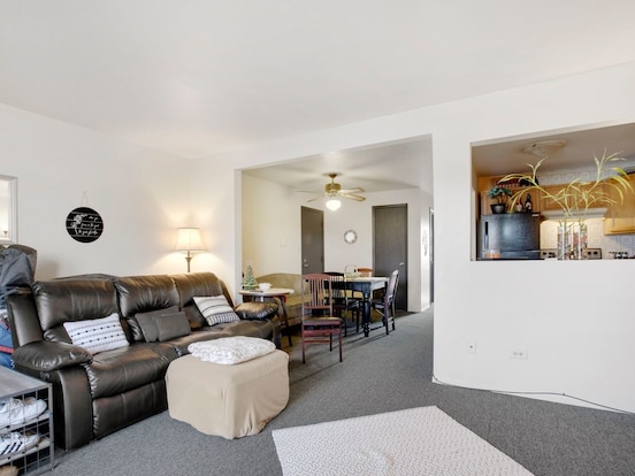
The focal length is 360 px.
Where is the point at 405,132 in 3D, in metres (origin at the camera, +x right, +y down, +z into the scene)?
(0.86, -1.04, 3.59)

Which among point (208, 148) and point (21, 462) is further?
point (208, 148)

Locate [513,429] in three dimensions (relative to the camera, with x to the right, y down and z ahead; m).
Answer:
(1.36, 1.33, 2.56)

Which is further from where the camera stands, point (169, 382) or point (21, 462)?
point (169, 382)

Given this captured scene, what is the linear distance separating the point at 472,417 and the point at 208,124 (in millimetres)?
3564

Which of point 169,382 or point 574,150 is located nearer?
point 169,382

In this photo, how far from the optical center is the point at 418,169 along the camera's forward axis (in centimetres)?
567

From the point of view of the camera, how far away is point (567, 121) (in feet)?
9.81

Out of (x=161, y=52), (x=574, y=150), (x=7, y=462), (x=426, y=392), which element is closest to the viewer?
(x=7, y=462)

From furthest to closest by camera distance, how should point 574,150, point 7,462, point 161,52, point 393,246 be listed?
point 393,246 → point 574,150 → point 161,52 → point 7,462

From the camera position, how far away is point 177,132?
3957 millimetres

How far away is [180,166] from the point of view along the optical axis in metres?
4.84

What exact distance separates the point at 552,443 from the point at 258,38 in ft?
10.6

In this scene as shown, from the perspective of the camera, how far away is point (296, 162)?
4.82 m

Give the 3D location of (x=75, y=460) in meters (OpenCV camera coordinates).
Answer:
(-1.46, 1.34, 2.10)

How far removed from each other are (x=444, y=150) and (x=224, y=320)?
110 inches

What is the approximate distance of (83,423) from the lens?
223 cm

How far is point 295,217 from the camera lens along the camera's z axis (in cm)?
707

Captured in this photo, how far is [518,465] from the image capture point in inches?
83.7

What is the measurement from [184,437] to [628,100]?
4.04 metres

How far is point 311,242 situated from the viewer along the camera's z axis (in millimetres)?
7668

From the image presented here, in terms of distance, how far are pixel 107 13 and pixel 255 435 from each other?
274 centimetres

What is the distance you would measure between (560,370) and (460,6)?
9.29ft
